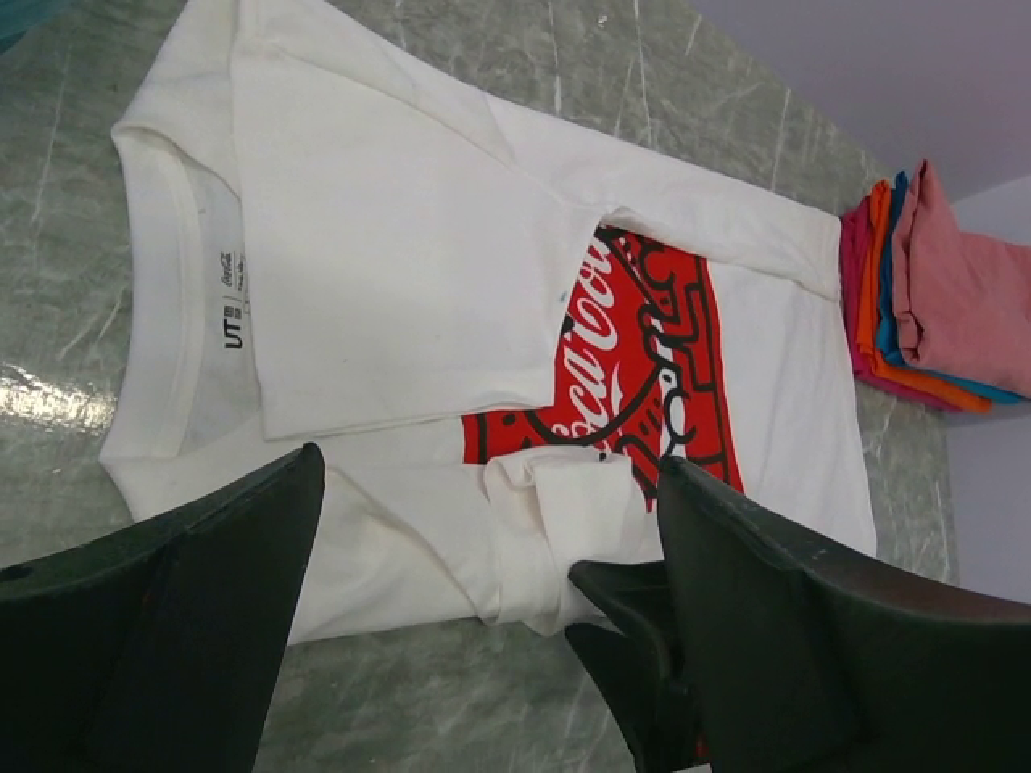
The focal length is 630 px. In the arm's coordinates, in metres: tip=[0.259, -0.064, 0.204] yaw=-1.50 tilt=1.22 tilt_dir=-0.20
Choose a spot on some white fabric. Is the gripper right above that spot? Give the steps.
White fabric: at (409, 213)
Going straight down, the gripper lands at: (265, 505)
Offset right in the image ~ 0.061 m
Offset up in the image ~ 0.172 m
Image right, in the arm's axes = (cos(yaw), sin(yaw)) = (cos(-1.50), sin(-1.50)) = (0.071, -0.997)
Image up, in the arm's axes = (-sin(yaw), cos(yaw)) = (0.997, 0.071)
Move = offset right * image right + offset up * image up = 0.061 * (0.071, -0.997) + 0.172 * (0.997, 0.071) = (0.176, -0.049) m
Target = tip + move = (0.259, -0.064) + (0.176, -0.049) = (0.435, -0.113) m
Distance to move = sqrt(0.176**2 + (-0.049)**2) = 0.183 m
Lined up (within 0.02 m)? 0.183 >= 0.02, so no
